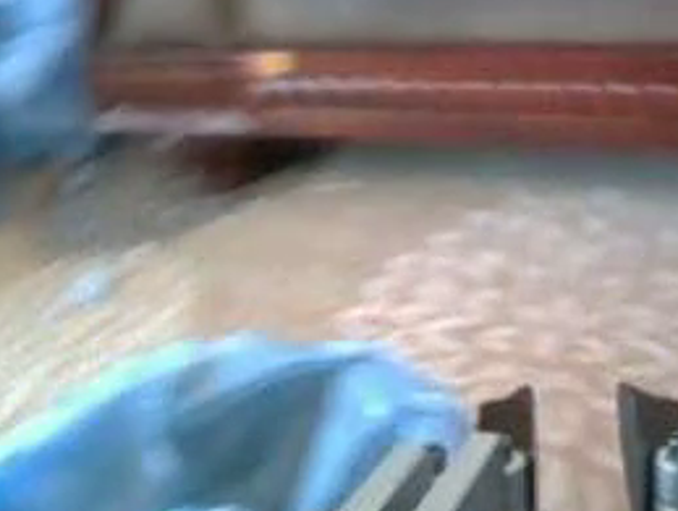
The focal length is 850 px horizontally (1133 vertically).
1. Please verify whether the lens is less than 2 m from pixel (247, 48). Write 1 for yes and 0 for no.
1
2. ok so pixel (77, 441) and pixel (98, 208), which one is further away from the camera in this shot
Pixel (98, 208)
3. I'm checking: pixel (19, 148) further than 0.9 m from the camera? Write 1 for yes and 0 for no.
1
